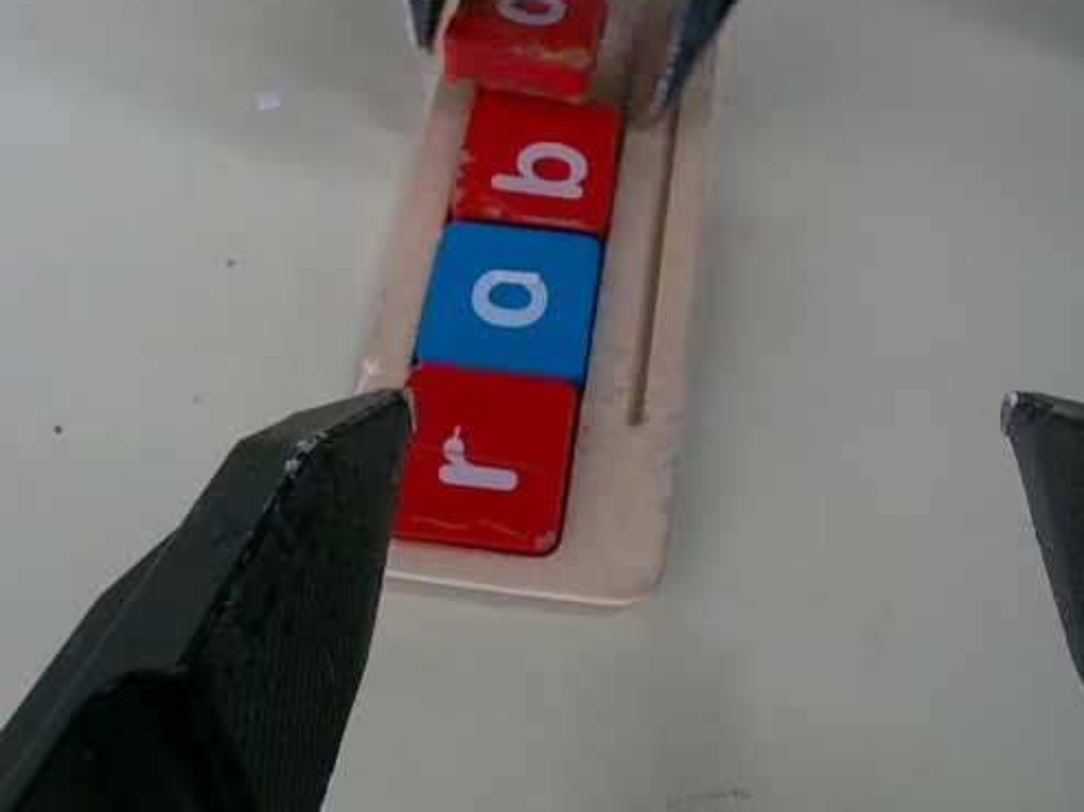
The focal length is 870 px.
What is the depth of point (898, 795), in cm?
13.6
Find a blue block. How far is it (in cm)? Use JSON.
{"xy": [512, 290], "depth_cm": 16.1}
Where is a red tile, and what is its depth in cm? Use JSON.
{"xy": [488, 459], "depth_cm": 14.6}
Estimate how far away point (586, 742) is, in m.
0.138
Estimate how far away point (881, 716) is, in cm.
14.2
